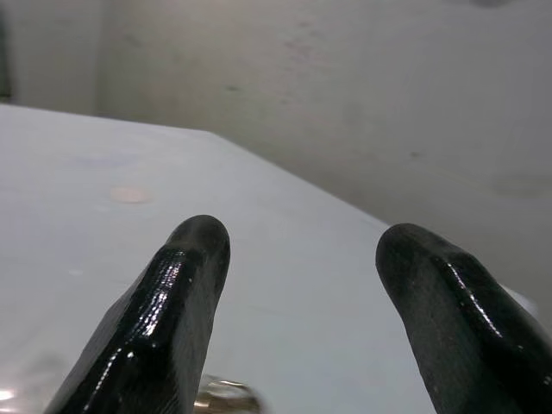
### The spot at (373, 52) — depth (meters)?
0.798 m.

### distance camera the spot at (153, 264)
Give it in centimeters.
7.0 cm.

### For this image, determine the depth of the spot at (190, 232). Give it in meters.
0.087 m.

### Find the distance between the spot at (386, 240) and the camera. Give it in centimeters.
9.8 cm.

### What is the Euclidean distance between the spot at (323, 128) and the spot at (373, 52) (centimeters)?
20.5 cm.

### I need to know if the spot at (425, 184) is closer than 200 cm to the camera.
Yes.

